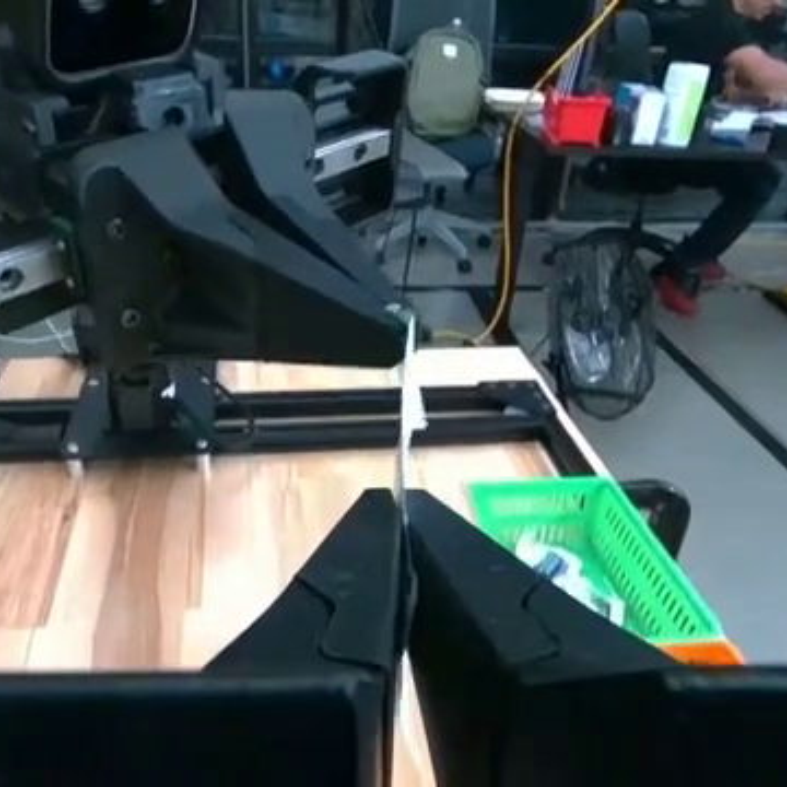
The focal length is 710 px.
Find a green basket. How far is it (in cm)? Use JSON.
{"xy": [573, 512], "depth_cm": 53.5}
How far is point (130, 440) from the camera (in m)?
0.608
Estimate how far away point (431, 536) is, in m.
0.086
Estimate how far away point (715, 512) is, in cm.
190.2
